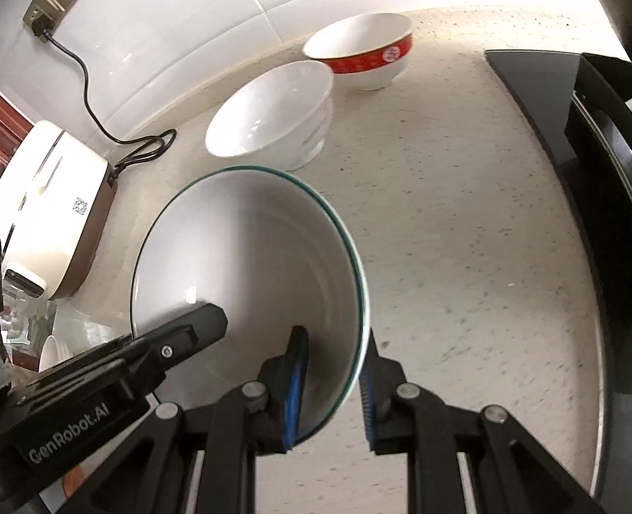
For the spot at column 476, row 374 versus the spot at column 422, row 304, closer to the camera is the spot at column 476, row 374.
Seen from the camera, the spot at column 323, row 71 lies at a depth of 18.8 centimetres.
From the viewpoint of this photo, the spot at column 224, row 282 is 14.4 centimetres away.
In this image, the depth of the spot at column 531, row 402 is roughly 9.8 centimetres.
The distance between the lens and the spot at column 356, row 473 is 11.6 centimetres.
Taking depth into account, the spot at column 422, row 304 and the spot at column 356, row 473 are 9.6 centimetres apart.
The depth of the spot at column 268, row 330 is 13.7 centimetres.
